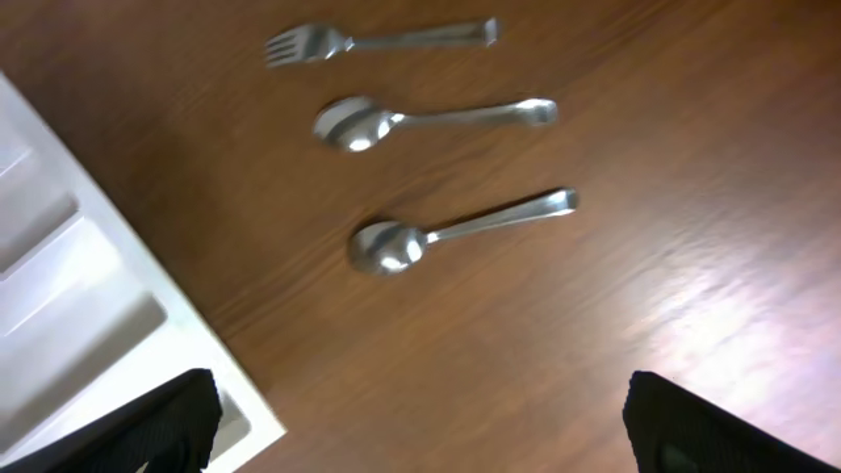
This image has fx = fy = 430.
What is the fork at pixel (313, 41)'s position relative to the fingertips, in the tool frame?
Left 84 millimetres, up 71 millimetres, forward 299 millimetres
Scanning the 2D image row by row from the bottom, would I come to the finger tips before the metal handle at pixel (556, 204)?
Yes
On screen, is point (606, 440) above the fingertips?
No
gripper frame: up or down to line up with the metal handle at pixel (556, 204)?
Down
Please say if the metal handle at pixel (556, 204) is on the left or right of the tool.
Right
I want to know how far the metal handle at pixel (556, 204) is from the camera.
Around 337 millimetres
